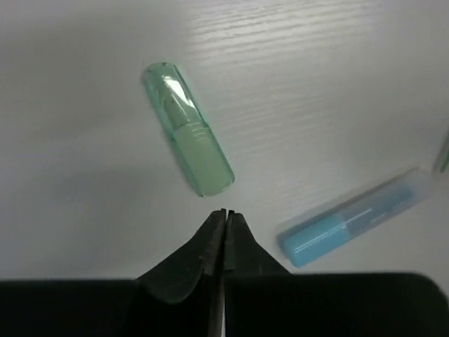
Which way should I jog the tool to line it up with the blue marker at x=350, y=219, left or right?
right
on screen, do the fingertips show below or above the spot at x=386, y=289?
above
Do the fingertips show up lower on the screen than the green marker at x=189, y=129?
yes
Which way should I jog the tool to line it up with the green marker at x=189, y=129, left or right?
left
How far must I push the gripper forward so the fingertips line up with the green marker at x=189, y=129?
around 7.7cm
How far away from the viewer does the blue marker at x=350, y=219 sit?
around 25.5cm
